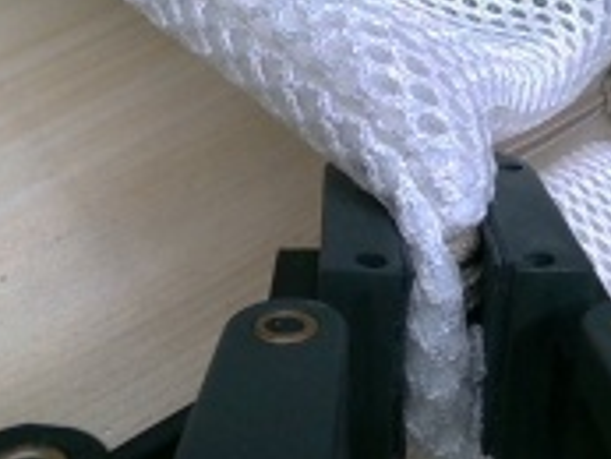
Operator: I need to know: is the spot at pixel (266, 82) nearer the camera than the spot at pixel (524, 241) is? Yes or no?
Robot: no
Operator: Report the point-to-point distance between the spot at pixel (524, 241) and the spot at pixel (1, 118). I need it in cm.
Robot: 12.9 centimeters
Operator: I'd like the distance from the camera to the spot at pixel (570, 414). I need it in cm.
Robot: 7.9 centimeters
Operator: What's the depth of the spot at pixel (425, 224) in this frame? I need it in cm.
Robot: 9.3 centimeters
